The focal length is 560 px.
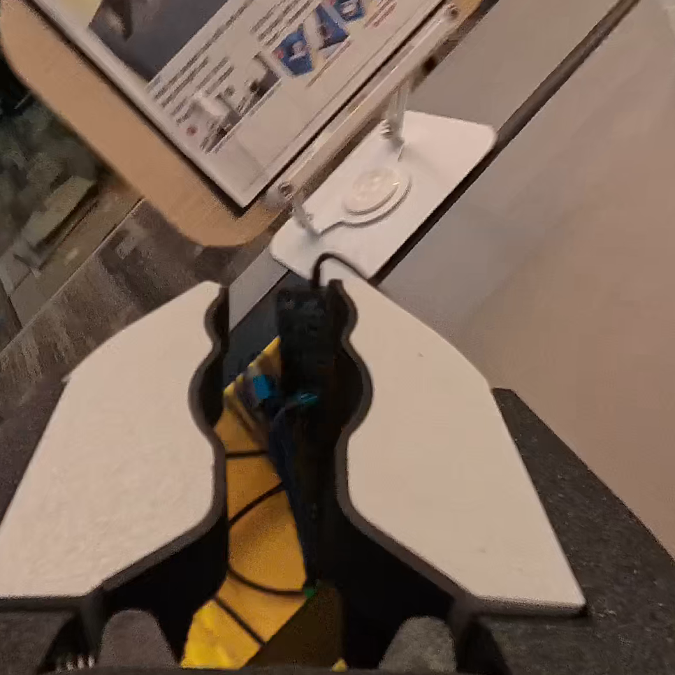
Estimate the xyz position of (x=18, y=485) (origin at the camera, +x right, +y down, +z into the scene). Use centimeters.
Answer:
(-4.3, 2.0, 7.2)

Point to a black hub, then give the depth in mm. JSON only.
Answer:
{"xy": [305, 349], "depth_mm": 363}

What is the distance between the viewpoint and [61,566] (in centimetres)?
6.3

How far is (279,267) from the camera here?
0.611 metres

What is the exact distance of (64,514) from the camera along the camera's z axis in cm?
6.9

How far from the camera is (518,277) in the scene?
0.451 m

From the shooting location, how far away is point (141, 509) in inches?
2.78

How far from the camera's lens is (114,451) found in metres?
0.078

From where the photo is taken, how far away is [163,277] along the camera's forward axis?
7.253 ft

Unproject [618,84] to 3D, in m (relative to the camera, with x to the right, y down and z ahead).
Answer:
(0.239, -0.222, 0.510)

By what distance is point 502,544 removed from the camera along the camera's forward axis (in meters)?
0.072
